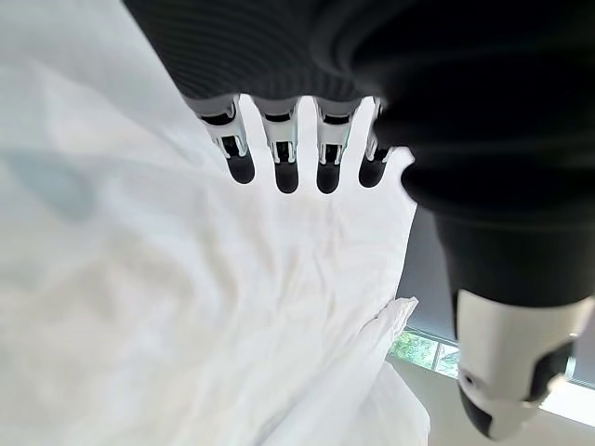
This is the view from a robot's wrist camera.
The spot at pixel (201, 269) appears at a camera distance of 0.218 metres.
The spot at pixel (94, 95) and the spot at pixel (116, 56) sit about 0.023 metres from each other.
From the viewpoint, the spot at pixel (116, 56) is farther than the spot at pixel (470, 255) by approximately 0.083 metres.
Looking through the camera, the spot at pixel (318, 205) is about 0.373 metres away.
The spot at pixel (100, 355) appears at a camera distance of 0.166 metres.
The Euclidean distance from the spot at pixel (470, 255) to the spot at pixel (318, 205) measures 0.315 metres.
